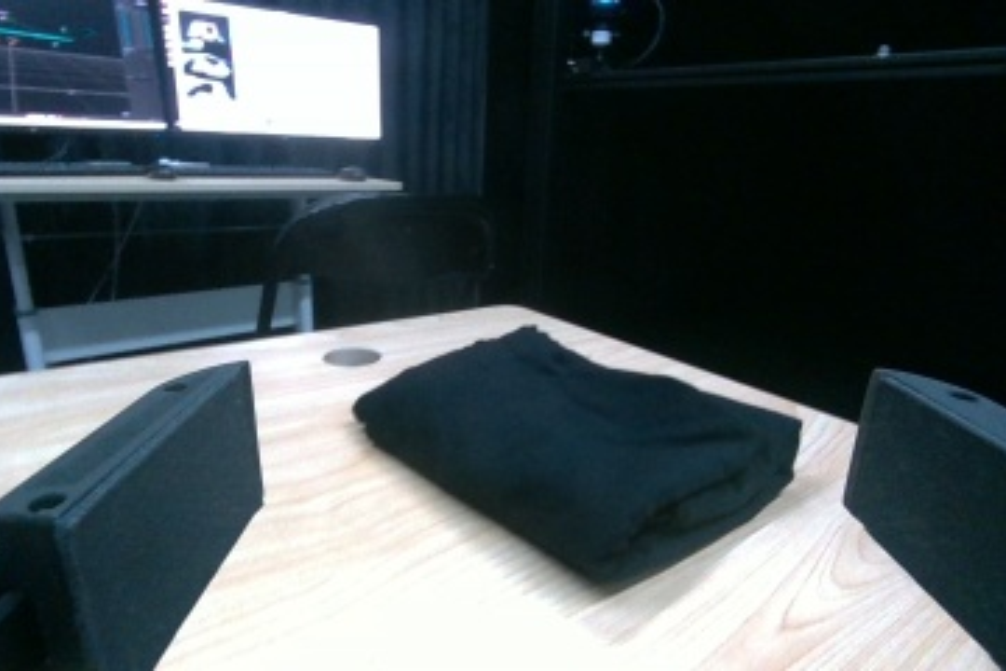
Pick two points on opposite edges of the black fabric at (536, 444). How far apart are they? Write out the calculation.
Actual span ≈ 22.4 cm
Edge pixels: (376, 389), (750, 519)
Span in pixels = √((750 − 376)² + (519 − 389)²) = 396 px
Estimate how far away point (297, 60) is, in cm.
175.5
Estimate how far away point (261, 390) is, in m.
0.449
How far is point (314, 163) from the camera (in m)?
2.174
